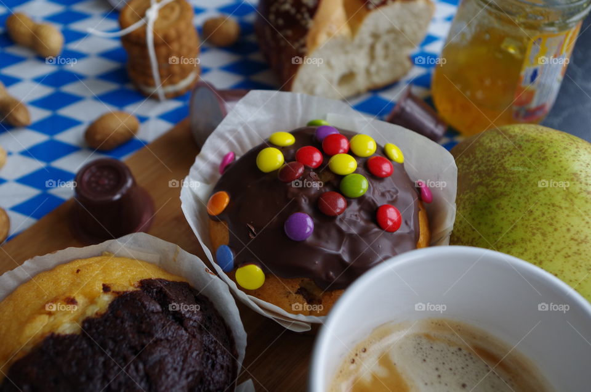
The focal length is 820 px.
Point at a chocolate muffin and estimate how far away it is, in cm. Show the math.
Position in the image: (313, 215)
Edges: (213, 246), (414, 183)
Size in the image = √((414 - 213)² + (246 - 183)²) = 211 px
Real size ≈ 7.7 cm
Distance = focal length × real size / size in the image = 820 × 7.7 / 211 = 29.9 cm
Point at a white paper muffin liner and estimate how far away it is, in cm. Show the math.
Position in the image: (291, 118)
Edges: (185, 179), (454, 162)
Size in the image = √((454 - 185)² + (179 - 162)²) = 270 px
Real size ≈ 11.1 cm
Distance = focal length × real size / size in the image = 820 × 11.1 / 270 = 33.7 cm
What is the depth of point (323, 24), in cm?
39.5
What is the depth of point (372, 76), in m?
0.440
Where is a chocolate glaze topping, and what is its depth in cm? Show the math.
Position in the image: (330, 234)
Edges: (212, 217), (417, 228)
Size in the image = √((417 - 212)² + (228 - 217)²) = 205 px
Real size ≈ 7.5 cm
Distance = focal length × real size / size in the image = 820 × 7.5 / 205 = 30.0 cm
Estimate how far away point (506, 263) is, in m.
0.246
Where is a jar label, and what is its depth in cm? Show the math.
Position in the image: (542, 74)
Edges: (521, 122), (579, 22)
Size in the image = √((579 - 521)² + (122 - 22)²) = 116 px
Real size ≈ 5.2 cm
Distance = focal length × real size / size in the image = 820 × 5.2 / 116 = 36.8 cm
